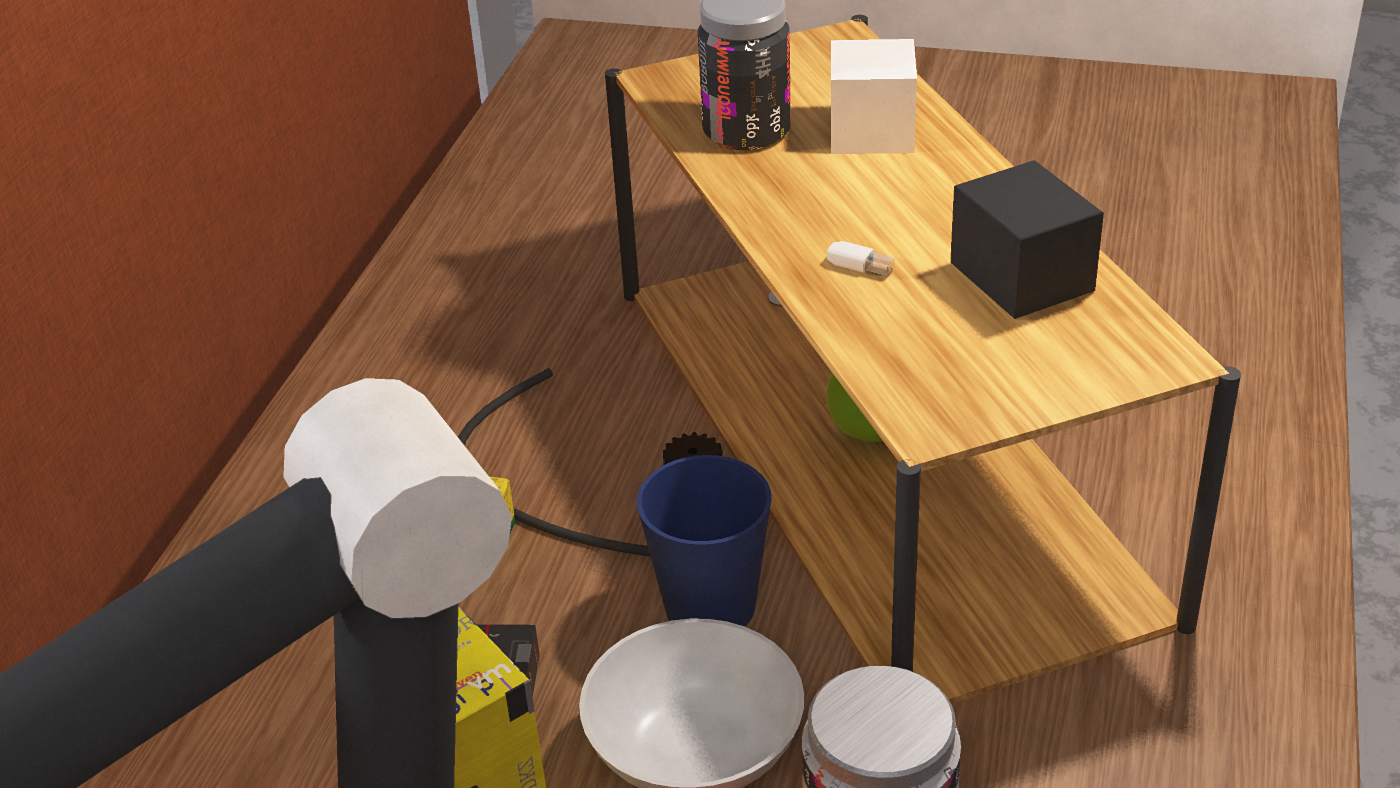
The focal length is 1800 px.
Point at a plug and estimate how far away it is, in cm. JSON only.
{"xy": [859, 258], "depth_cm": 111.7}
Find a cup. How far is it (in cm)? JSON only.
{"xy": [706, 514], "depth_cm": 118.2}
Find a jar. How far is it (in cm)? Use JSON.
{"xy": [744, 72], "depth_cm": 120.6}
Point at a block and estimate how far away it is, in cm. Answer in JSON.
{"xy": [873, 96], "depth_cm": 121.1}
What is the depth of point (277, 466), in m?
1.323
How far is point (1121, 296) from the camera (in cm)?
109.2
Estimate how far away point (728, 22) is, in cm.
118.9
